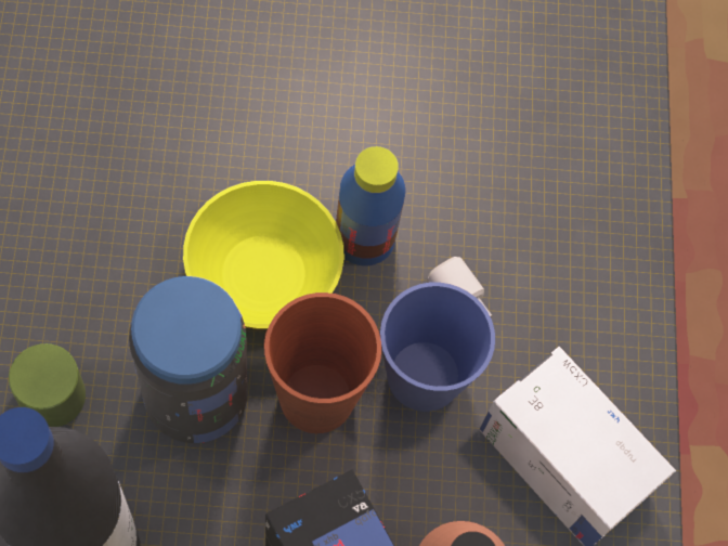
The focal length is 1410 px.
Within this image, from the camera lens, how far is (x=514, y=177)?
1130 mm

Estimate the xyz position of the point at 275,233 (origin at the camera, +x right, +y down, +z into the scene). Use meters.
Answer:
(-0.068, -0.031, 1.090)

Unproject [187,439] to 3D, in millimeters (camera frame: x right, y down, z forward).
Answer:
(-127, 120, 1014)

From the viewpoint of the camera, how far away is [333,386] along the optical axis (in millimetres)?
1049

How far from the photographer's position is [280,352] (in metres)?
0.992

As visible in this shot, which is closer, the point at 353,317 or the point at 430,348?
the point at 353,317

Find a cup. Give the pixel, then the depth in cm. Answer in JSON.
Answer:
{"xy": [321, 359], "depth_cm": 104.5}

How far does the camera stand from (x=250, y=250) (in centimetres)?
108.6

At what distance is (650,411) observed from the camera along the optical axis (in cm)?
106.3

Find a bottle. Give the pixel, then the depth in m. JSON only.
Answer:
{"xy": [53, 486], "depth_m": 0.767}

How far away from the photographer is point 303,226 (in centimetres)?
108.2

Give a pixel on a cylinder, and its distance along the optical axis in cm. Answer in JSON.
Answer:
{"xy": [48, 384], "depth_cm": 98.9}

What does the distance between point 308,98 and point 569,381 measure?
32.7cm

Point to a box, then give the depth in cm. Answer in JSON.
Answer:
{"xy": [574, 447], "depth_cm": 97.2}

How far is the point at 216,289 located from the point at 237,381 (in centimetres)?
7.2

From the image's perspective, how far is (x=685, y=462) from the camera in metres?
2.009

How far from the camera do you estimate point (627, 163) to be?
3.746ft

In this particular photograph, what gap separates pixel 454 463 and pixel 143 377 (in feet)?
0.822

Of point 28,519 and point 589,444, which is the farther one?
point 589,444

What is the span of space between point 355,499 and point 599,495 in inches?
6.82
